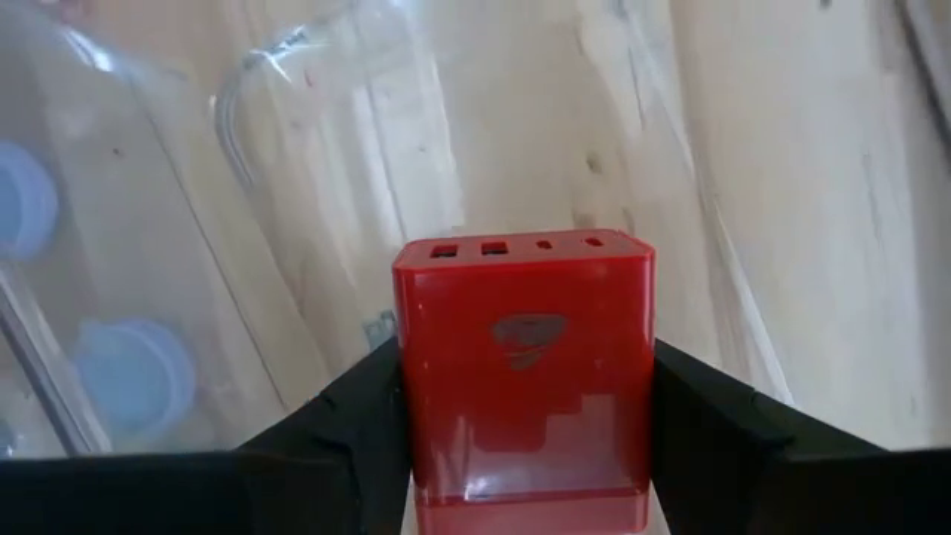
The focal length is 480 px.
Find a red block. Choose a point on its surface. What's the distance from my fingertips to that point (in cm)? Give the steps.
Where the fingertips would meet: at (531, 350), depth ≈ 10.9 cm
Red block: at (526, 305), depth ≈ 7.8 cm
Ahead = object depth - fingertip depth = 7.8 - 10.9 = -3.1 cm
Right of the fingertips ≈ -0.4 cm
Down from the fingertips ≈ -1.3 cm
Distance = sqrt(ahead^2 + right^2 + down^2) = sqrt((-3.1)^2 + (-0.4)^2 + (-1.3)^2) = 3.4 cm
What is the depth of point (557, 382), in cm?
8.0
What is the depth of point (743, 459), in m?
0.06
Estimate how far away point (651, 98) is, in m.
0.16
